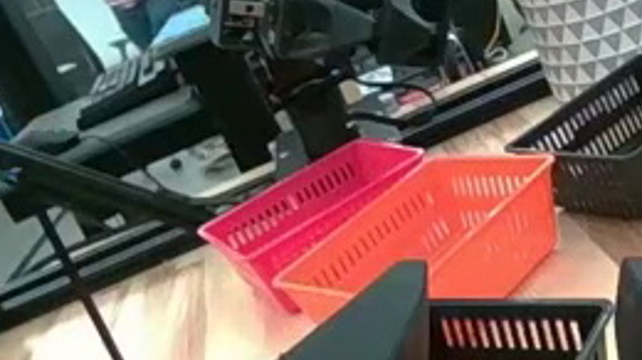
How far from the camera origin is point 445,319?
38.5 centimetres

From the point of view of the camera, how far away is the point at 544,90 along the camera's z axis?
0.771 m

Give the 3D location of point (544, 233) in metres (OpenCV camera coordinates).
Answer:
(0.137, 0.033, 0.480)

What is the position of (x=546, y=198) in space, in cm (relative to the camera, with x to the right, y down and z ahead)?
(13.8, 1.1, 47.7)

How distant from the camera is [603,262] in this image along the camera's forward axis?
1.484 feet

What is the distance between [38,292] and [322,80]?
34.4cm

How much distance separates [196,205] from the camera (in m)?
0.791

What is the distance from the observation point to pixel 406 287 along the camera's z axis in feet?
0.312

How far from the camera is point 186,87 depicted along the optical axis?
1.306m

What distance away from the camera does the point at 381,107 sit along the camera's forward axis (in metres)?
0.877

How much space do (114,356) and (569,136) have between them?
325 mm

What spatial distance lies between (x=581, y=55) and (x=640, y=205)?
205 millimetres

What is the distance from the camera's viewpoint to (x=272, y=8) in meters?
0.560

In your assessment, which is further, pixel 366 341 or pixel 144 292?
pixel 144 292

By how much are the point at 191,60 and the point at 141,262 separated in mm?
493

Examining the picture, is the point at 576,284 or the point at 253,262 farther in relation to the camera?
the point at 253,262

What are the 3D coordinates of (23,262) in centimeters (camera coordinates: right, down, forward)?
(-31.8, 9.0, 94.9)

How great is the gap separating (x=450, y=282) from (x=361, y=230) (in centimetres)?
10.9

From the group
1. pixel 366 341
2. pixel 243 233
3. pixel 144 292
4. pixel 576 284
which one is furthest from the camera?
pixel 144 292

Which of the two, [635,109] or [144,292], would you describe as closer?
[635,109]

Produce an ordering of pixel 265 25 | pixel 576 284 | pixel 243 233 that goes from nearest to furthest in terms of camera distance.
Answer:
pixel 576 284 < pixel 265 25 < pixel 243 233

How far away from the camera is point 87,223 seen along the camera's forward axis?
0.962m

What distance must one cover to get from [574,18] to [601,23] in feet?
0.073
